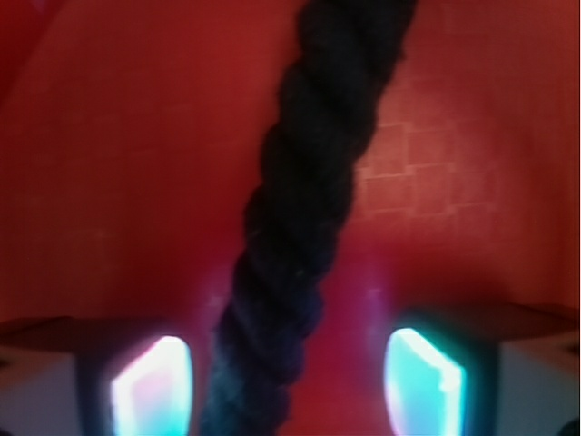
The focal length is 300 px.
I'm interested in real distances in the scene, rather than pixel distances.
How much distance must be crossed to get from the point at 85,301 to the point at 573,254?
0.383ft

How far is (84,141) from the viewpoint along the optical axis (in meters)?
0.065

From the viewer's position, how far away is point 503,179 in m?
0.061

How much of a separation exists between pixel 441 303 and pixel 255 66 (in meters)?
0.066

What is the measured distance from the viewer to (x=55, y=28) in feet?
0.201

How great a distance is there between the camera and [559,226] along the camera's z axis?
6.2 cm

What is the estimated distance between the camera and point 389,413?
70 mm

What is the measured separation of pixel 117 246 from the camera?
6.8cm

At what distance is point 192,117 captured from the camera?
6.3cm

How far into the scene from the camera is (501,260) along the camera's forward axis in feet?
0.209

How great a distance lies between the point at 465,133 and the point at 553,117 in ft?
0.069

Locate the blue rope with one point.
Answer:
(300, 209)

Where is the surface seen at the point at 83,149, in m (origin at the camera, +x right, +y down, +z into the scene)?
(-0.044, -0.016, 0.065)

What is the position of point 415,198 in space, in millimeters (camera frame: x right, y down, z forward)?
(30, -5, 63)

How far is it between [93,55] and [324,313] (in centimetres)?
7.7
